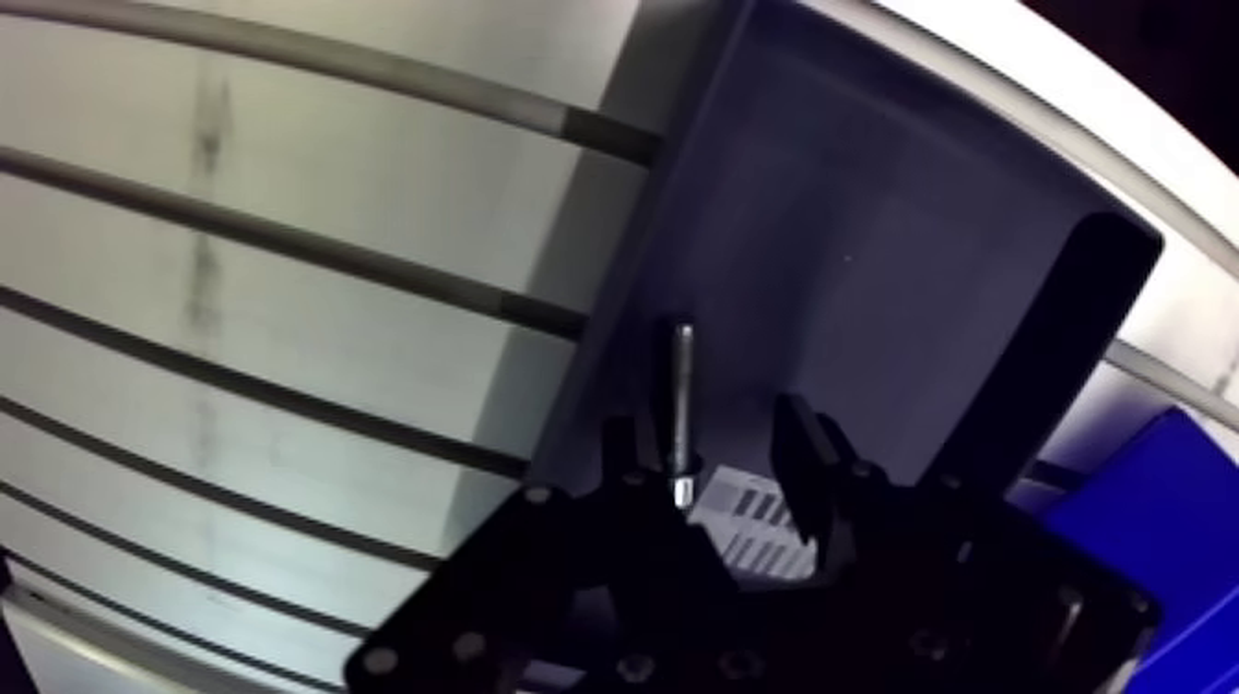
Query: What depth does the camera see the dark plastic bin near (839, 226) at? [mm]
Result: 162
